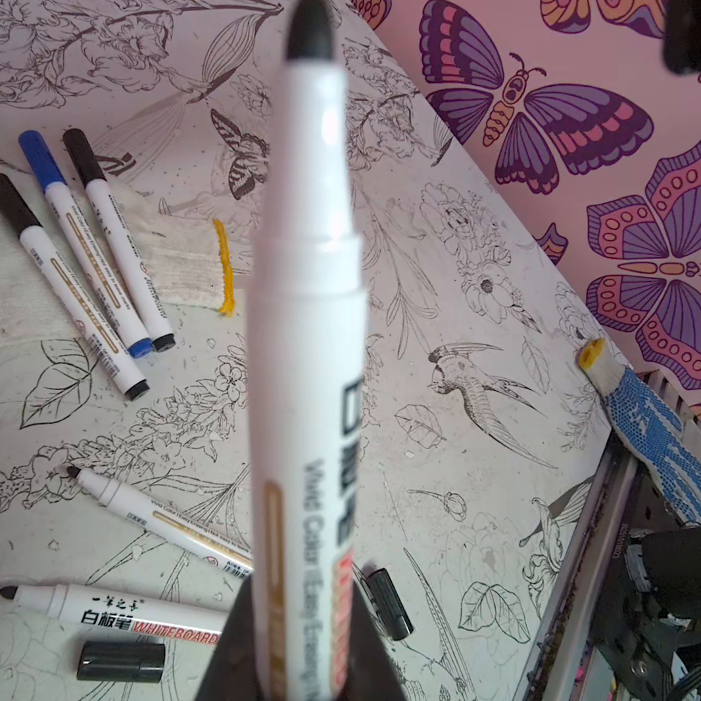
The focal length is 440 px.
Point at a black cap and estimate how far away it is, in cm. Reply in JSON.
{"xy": [128, 662], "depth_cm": 18.9}
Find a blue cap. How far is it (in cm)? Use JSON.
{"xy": [31, 141], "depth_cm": 25.6}
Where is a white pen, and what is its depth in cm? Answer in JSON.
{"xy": [102, 338], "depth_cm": 23.6}
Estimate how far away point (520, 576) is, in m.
0.33
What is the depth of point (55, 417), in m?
0.23
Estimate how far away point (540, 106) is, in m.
0.57
